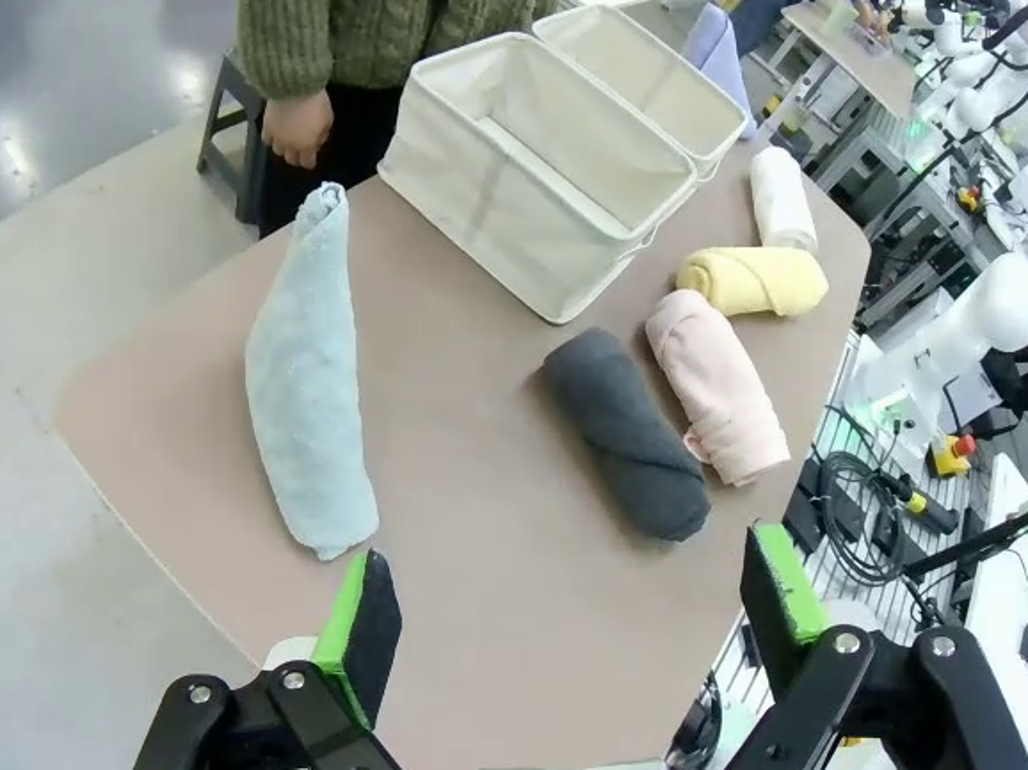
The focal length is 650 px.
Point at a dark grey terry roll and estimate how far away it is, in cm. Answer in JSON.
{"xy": [651, 473], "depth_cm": 54.7}
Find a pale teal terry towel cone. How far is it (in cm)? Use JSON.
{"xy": [303, 336], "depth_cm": 40.7}
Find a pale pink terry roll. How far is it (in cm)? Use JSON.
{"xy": [735, 434], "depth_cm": 61.4}
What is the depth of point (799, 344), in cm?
83.1
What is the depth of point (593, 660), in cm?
51.0
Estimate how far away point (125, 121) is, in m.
1.658
